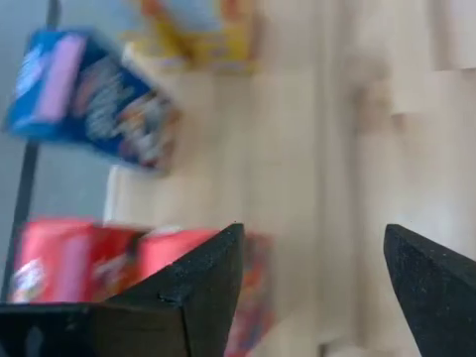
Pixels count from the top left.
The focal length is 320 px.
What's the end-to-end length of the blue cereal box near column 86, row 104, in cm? Approximately 12.5 centimetres.
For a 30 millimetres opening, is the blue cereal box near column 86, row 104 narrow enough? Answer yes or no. no
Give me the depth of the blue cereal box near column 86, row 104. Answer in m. Estimated at 0.206 metres.
